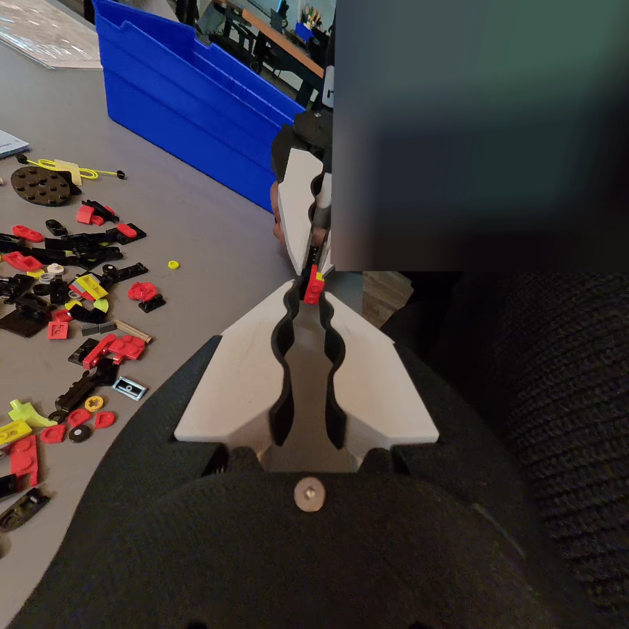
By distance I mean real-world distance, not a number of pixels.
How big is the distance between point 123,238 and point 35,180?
0.234ft

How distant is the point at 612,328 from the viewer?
0.116 metres

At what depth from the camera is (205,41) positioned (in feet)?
11.374

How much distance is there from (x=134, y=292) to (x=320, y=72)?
160.8 centimetres

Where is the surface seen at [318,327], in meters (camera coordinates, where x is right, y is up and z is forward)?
(0.004, -0.014, 0.273)

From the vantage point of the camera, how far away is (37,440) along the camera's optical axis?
0.124 meters

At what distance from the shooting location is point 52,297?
0.161 meters

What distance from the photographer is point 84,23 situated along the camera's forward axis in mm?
471

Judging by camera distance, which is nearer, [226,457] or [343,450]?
[226,457]

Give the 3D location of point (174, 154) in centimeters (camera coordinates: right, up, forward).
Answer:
(-18.0, 20.5, 34.0)

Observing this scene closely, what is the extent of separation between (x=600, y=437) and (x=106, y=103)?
0.553 meters

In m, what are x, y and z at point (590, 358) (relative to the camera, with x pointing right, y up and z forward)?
(0.123, -0.019, 0.117)

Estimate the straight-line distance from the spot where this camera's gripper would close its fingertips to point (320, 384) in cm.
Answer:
10.7

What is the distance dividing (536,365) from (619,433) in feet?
0.130

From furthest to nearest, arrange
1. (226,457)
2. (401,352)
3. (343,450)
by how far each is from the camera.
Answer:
(343,450), (401,352), (226,457)

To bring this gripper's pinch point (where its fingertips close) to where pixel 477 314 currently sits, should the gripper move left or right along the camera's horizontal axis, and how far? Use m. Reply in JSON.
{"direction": "right", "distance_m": 0.125}

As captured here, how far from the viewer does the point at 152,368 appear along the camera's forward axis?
16.9cm

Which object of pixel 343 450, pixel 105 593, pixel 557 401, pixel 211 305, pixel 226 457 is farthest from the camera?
pixel 211 305

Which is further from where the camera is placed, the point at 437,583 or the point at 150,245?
the point at 150,245

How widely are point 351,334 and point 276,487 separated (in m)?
0.057

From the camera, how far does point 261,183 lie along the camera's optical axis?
0.349 meters

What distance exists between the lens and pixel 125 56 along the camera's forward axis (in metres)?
0.275

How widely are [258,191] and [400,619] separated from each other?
0.393 meters

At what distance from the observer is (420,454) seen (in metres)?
0.061

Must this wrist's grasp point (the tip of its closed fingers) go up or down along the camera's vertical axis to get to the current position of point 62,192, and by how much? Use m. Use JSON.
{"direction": "up", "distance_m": 0.082}

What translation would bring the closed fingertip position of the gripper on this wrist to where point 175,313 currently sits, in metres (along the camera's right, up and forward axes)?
(-0.106, -0.014, 0.049)
